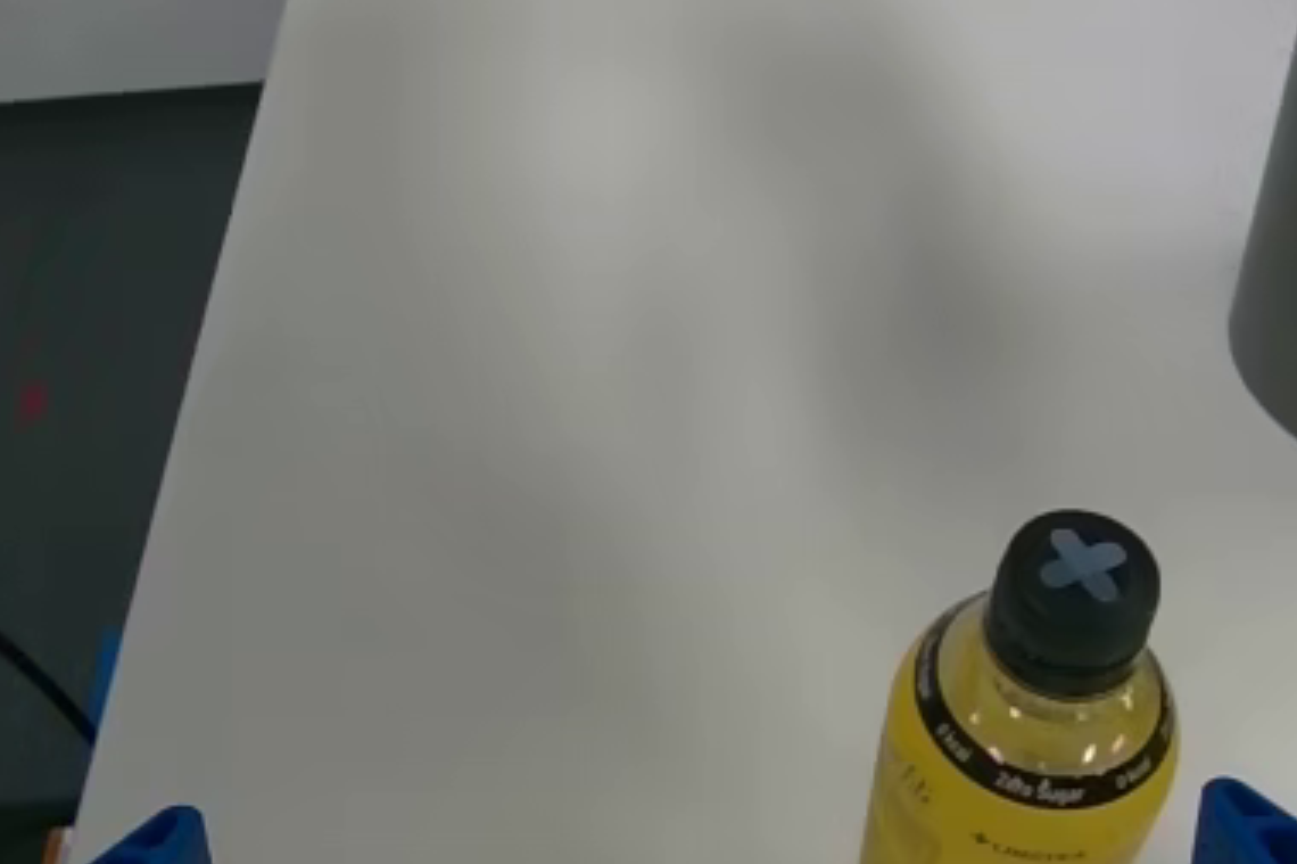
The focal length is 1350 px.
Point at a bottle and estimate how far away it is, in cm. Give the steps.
Location: (1022, 756)
Edges: (885, 729), (1135, 854)
Size in the image = sqrt((1135 - 885)^2 + (854 - 729)^2) = 280 px
Actual size ≈ 5.9 cm
Distance = focal length * actual size / size in the image = 1350 * 5.9 / 280 = 28.4 cm
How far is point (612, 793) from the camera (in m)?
0.45
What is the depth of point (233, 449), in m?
0.54
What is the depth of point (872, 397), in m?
0.57
